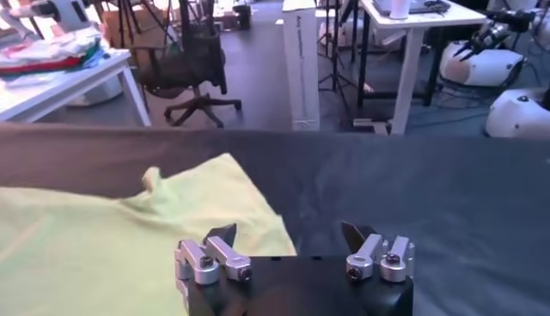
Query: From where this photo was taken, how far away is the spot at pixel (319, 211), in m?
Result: 0.35 meters
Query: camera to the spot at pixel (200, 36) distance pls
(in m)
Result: 1.79 meters
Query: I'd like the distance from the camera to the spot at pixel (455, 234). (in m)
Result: 0.30 meters
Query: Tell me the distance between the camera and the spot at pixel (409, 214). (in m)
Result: 0.33 meters
